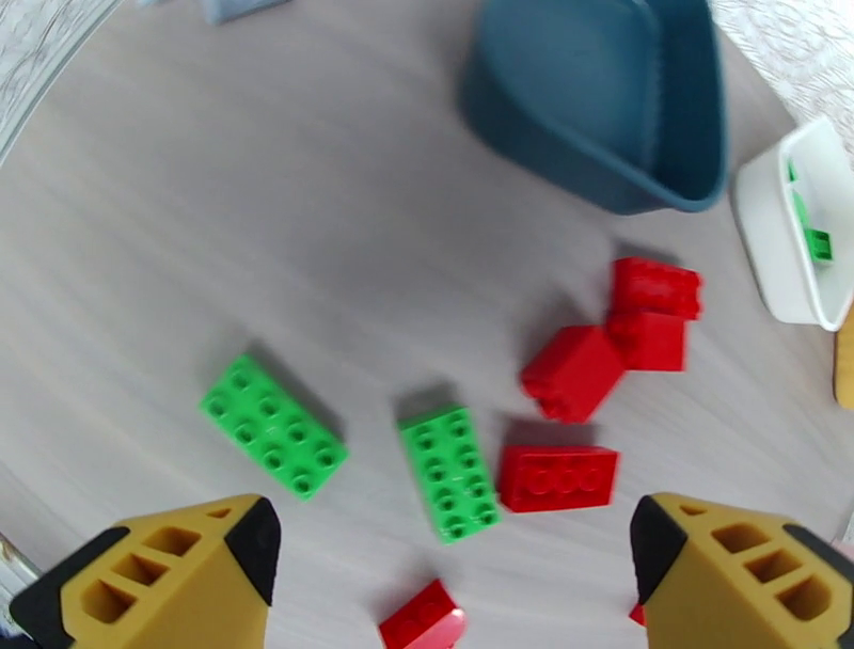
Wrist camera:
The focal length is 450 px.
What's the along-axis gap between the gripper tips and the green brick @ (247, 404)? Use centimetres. around 7.8 cm
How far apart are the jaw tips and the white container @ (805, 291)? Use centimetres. around 32.5 cm
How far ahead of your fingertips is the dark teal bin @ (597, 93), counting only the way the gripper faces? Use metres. around 0.244 m
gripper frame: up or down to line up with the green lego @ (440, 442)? down
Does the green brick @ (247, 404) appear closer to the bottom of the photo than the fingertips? no
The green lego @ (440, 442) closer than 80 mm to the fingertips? no
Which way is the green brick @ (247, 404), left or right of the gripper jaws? left
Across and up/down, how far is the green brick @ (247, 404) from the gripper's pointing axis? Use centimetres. left: 8.3 cm, then down: 2.8 cm
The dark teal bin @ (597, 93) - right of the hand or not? yes
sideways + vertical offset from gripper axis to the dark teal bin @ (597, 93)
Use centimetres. right: 10.5 cm, then up: 9.6 cm
